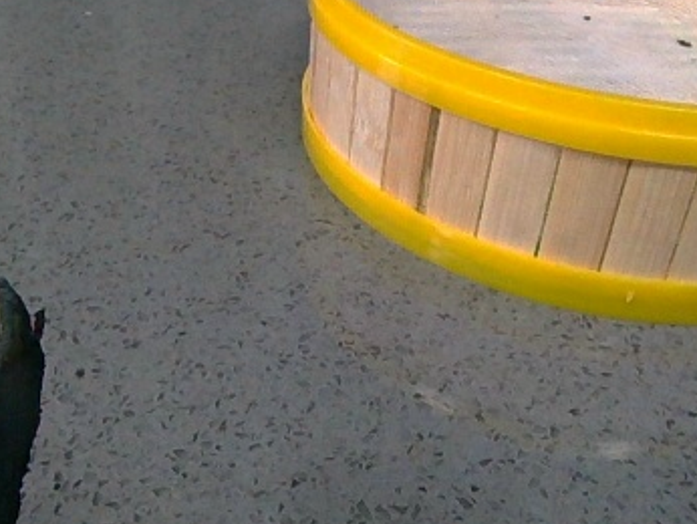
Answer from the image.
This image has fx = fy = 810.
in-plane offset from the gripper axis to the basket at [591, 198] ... 69 millimetres right, then 41 millimetres down
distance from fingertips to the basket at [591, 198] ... 130 millimetres
